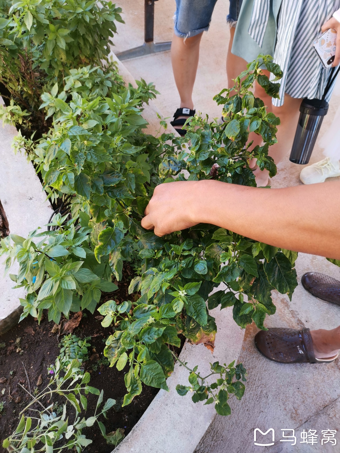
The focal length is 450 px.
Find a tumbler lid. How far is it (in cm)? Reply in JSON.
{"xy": [314, 107], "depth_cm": 135.2}
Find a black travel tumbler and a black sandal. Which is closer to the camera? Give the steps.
Black travel tumbler: pixel (308, 129), depth ≈ 139.3 cm
Black sandal: pixel (181, 119), depth ≈ 185.9 cm
Comparison: 139.3 < 185.9
Closer: black travel tumbler
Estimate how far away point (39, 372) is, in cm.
114.0
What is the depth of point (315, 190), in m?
0.751
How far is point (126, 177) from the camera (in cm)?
95.3
